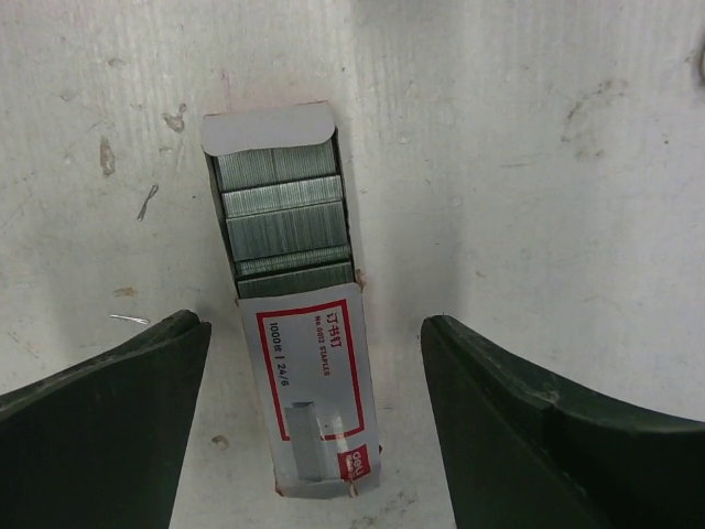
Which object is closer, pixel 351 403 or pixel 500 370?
pixel 500 370

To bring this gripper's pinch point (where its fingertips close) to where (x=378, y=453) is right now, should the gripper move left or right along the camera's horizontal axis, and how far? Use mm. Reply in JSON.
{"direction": "right", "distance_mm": 21}

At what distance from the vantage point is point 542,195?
0.15 metres

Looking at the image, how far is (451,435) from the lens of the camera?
4.71 inches

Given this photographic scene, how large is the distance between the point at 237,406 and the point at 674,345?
0.15 meters

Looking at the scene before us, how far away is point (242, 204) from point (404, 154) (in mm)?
51

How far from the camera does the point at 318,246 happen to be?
136mm

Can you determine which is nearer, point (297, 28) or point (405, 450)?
point (297, 28)

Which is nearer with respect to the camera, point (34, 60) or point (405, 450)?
point (34, 60)

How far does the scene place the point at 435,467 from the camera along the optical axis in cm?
17.9

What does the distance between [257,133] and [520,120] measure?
3.09 inches

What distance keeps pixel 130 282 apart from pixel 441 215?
0.10m

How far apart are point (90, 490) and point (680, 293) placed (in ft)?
0.60

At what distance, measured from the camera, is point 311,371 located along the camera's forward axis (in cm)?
14.1

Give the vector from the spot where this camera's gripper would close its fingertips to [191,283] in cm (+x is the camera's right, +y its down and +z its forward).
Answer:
(-3.9, -1.2, 0.1)

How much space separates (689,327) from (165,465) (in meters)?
0.17

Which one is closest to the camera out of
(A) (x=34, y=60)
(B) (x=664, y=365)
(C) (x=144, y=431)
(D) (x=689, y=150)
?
(C) (x=144, y=431)

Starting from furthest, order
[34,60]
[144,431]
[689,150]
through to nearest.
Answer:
[689,150]
[34,60]
[144,431]

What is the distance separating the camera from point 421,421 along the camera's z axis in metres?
0.17

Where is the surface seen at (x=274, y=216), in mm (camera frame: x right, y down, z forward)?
(-22, -13, 133)

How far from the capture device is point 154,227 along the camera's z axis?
14.4 cm

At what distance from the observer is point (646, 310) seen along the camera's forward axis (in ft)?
0.55

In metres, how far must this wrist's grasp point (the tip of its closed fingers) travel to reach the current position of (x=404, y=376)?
0.04

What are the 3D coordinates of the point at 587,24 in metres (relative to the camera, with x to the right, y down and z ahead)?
(0.067, -0.069, 0.140)

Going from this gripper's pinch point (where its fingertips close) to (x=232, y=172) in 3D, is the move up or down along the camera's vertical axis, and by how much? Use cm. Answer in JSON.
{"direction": "up", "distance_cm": 4.3}

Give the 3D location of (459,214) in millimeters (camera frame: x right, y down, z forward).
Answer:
(33, -16, 152)

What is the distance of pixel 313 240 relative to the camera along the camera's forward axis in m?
0.14
